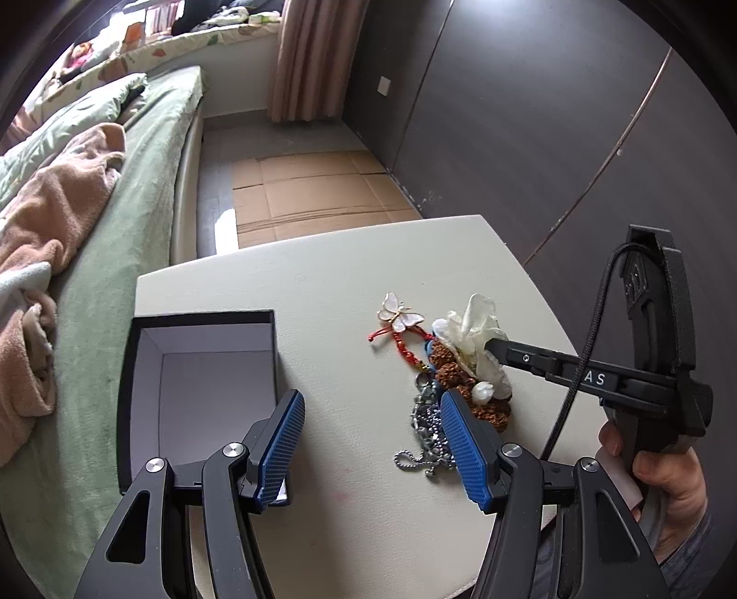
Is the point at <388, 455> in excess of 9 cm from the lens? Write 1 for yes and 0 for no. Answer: 1
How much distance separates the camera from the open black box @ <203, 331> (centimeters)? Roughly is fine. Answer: roughly 17 cm
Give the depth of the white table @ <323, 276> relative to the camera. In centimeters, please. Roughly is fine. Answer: roughly 26 cm
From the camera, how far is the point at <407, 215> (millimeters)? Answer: roughly 1028 mm
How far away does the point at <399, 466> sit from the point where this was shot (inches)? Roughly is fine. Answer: roughly 7 in
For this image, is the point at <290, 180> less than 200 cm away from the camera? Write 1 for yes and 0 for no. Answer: 1
